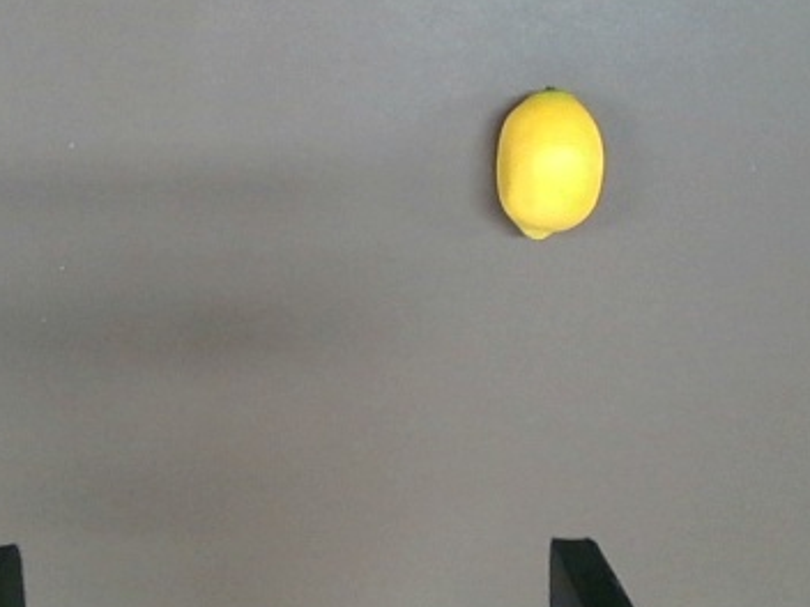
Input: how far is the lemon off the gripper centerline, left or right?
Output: 0.133 metres right
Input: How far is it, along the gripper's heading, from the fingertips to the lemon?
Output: roughly 0.357 metres
